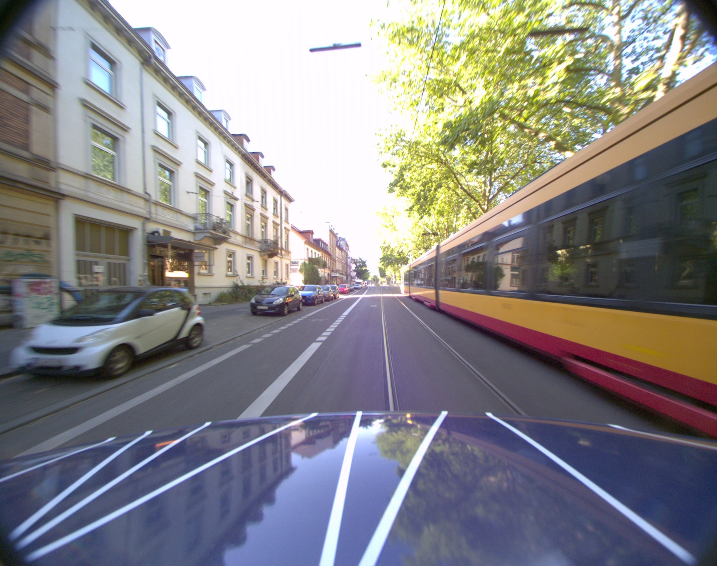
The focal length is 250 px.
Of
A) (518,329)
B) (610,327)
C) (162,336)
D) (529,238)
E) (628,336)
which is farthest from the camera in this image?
(162,336)

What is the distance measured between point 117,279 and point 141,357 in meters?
8.57

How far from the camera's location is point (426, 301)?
47.0ft

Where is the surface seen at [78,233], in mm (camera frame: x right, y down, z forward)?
(-10324, -1900, 9236)

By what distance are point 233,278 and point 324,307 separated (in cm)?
746

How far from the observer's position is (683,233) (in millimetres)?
4275

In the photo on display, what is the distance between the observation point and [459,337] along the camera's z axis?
7.56 metres

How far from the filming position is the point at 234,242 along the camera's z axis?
19.1 meters

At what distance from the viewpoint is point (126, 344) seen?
4516mm

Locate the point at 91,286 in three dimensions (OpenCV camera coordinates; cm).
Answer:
(-1027, 2, 963)

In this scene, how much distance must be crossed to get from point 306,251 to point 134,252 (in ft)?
93.0

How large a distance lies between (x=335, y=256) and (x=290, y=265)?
119ft

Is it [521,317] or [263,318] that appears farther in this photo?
[263,318]

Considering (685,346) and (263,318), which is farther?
(263,318)

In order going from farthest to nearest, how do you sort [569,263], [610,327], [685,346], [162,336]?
[162,336], [569,263], [610,327], [685,346]

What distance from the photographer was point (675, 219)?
4028 mm

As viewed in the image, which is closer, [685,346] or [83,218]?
[685,346]

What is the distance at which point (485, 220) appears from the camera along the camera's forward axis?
6.31 m

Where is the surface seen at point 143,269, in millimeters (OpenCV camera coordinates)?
(-9796, -722, 11415)

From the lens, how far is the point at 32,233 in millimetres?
7744

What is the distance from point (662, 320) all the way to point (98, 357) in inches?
286

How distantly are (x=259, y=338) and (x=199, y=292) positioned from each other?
9.68 metres

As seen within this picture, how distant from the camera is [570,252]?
3475 mm
